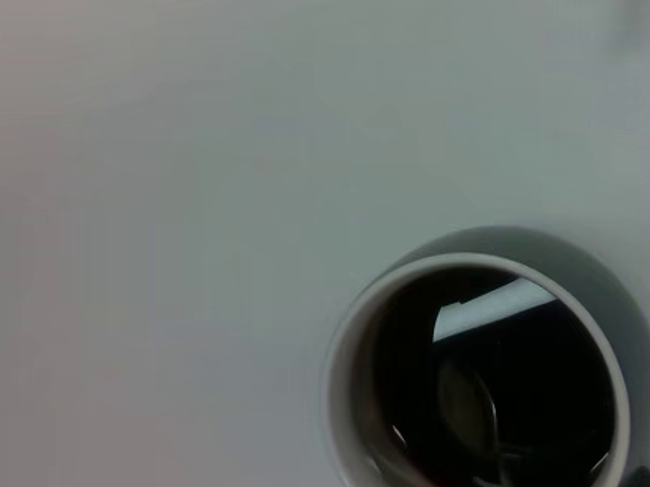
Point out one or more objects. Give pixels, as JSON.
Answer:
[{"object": "grey cup", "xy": [476, 397]}]

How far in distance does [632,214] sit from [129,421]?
0.674 feet

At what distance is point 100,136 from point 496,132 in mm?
159

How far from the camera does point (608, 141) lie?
0.306 meters

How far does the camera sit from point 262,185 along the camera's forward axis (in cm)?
34.8

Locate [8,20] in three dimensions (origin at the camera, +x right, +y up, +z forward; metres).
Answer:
(-0.131, 0.093, 0.384)

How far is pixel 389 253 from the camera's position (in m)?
0.332

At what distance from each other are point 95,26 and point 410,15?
13.0 cm

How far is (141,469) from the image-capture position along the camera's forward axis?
1.201 ft

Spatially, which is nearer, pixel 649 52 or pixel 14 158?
pixel 649 52

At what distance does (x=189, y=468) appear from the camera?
0.360m

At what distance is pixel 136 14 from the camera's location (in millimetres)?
364

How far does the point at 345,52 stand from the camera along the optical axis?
0.336 meters

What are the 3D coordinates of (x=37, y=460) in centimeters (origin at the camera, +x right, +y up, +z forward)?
(-11.6, -8.8, 38.1)

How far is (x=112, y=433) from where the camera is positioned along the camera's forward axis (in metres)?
0.370

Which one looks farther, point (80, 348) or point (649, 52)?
point (80, 348)

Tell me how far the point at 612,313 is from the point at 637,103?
0.070 metres
